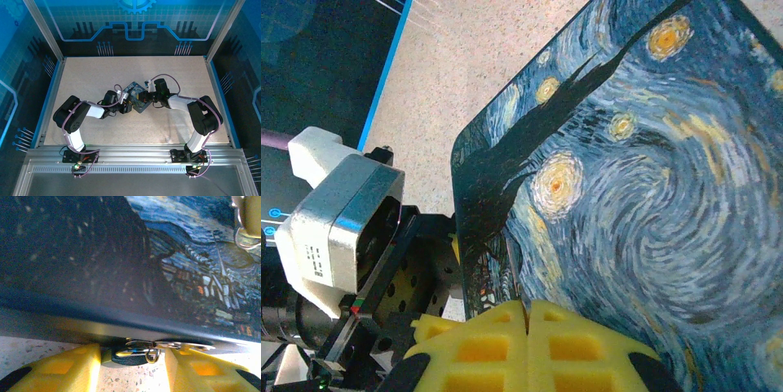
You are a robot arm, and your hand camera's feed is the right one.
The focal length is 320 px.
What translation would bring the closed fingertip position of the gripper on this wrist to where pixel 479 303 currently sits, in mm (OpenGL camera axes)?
(-19, -9, -40)

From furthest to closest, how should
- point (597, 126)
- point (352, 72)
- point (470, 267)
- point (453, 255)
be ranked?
point (352, 72) → point (453, 255) → point (470, 267) → point (597, 126)

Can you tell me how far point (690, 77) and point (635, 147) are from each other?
0.075ft

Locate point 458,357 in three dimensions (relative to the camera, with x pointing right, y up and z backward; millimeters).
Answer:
(-14, -33, -67)

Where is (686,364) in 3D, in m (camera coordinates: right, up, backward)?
(0.037, -0.037, -0.071)

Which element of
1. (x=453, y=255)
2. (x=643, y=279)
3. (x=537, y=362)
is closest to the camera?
(x=537, y=362)

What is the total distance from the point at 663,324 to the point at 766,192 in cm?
3.8

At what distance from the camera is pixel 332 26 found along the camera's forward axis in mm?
557

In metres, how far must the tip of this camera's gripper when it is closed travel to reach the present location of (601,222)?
0.04

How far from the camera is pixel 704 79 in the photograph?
0.08 m

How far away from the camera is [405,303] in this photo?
0.16 m

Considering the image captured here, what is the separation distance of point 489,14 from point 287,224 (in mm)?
301

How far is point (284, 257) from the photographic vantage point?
118 mm

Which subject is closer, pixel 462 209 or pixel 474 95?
pixel 462 209

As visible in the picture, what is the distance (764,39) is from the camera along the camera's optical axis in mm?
75

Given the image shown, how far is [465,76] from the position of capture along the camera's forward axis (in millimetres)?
341

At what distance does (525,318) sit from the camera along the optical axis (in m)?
0.08

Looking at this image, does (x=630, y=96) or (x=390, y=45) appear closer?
(x=630, y=96)

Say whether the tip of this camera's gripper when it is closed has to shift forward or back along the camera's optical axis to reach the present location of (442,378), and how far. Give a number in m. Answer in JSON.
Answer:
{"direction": "back", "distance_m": 0.035}

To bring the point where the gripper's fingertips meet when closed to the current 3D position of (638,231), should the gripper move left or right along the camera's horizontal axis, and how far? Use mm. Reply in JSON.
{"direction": "right", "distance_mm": 29}

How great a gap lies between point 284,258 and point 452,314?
16.8 cm

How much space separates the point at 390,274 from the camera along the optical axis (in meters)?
0.15

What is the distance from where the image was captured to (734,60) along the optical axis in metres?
0.08

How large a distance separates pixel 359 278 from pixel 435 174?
0.22m

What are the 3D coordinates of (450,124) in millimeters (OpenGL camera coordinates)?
(-78, 80, -341)

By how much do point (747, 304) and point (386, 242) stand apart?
137 millimetres

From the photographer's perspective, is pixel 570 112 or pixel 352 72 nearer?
pixel 570 112
